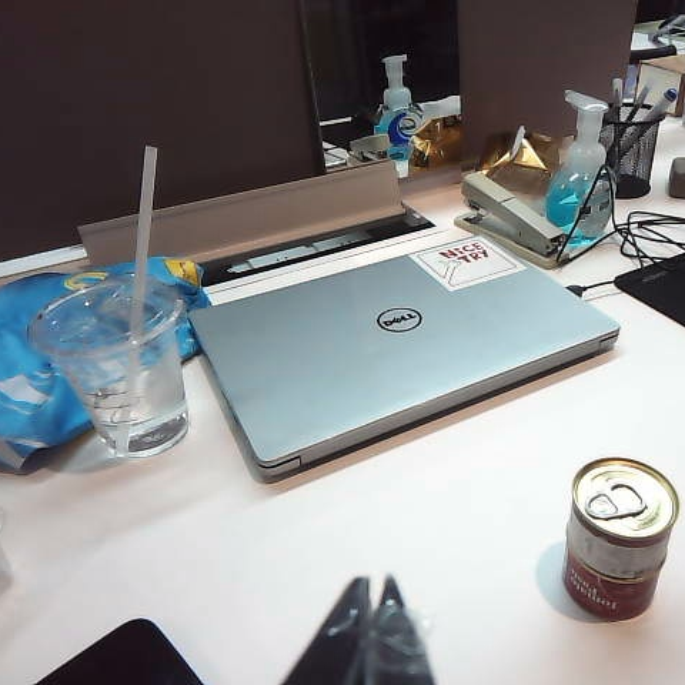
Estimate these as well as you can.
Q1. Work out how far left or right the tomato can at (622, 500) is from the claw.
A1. 10cm right

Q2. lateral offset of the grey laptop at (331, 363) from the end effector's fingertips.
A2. 8cm left

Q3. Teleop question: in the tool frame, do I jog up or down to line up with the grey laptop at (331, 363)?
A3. down

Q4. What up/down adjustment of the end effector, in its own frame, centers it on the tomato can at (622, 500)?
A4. 16cm down

